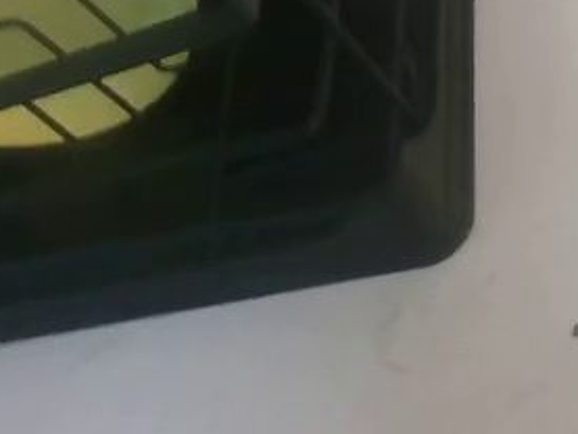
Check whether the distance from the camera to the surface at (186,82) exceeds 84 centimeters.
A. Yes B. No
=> B. No
